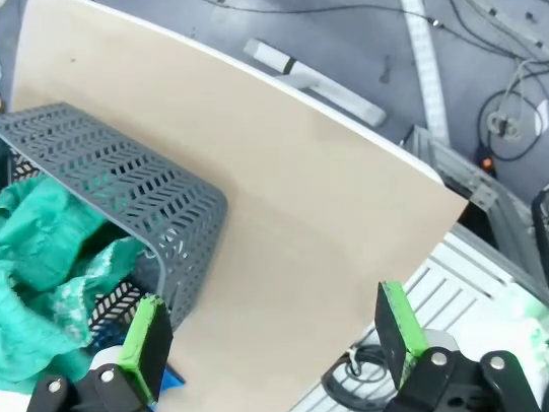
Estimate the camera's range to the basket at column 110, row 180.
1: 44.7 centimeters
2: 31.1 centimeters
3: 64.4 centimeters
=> 2
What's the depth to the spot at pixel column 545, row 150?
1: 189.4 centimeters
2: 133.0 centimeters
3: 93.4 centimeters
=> 3
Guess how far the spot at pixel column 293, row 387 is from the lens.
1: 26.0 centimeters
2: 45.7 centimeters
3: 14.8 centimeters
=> 2
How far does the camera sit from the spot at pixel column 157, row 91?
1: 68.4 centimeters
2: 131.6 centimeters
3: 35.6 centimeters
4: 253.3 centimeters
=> 3
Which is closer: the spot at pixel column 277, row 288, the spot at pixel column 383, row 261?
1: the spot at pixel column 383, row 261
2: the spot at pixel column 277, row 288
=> 1
